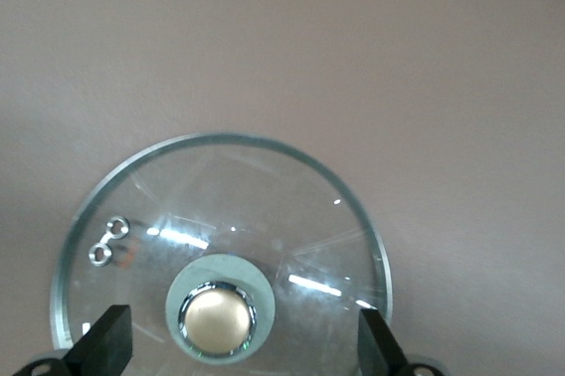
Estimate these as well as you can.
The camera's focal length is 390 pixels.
Does the width of the copper knob at <217, 318> exceed 23 millimetres?
A. No
B. Yes
=> B
I'd like the distance from the camera to the copper knob at <217, 318>.
A. 215 millimetres
B. 634 millimetres
C. 309 millimetres
D. 442 millimetres
=> A
